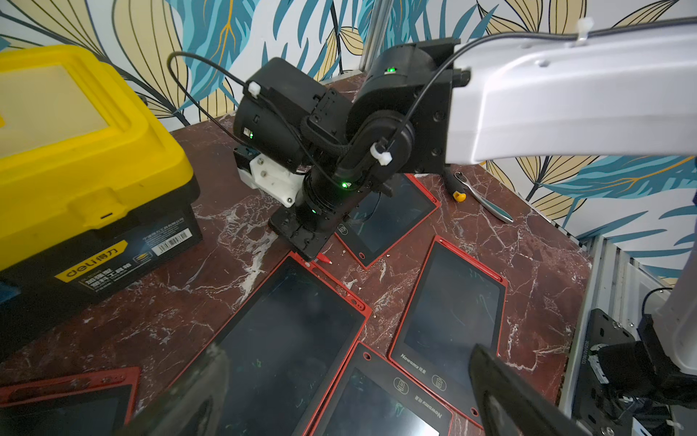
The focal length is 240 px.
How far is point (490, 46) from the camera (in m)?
0.15
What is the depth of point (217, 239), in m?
0.35
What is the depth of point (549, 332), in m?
0.40
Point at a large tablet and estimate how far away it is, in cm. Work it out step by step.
Pixel: (451, 318)
Endpoints: (433, 393), (482, 264)
Apparent size = sqrt((482 - 433)**2 + (393 - 264)**2) = 138 px
True size ~ 22.1 cm
Depth = focal length * true size / apparent size = 240 * 22.1 / 138 = 38.4 cm
